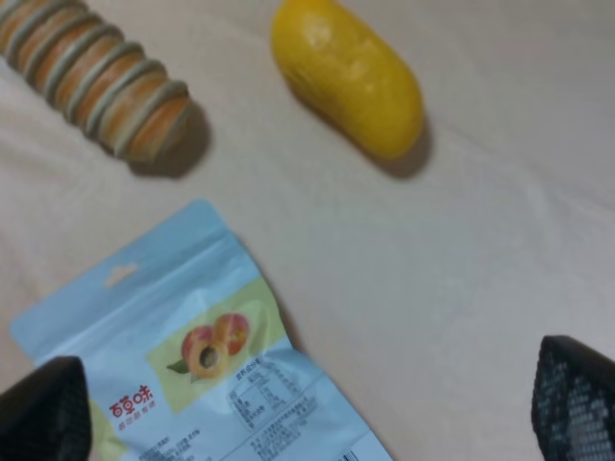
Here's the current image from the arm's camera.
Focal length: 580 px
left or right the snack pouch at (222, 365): left
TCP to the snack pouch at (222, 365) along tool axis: 174 millimetres
